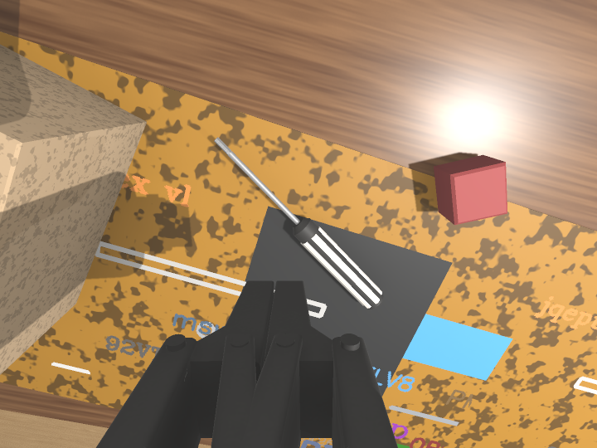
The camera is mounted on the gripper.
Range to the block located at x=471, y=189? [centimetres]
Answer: The block located at x=471, y=189 sits about 17.4 centimeters away.
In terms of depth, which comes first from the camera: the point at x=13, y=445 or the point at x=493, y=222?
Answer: The point at x=493, y=222 is closer to the camera.
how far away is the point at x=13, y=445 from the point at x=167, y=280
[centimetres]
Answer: 150.6 centimeters
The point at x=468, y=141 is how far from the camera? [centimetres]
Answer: 19.2 centimeters.
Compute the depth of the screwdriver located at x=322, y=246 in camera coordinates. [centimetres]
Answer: I'd say 19.5 centimeters.
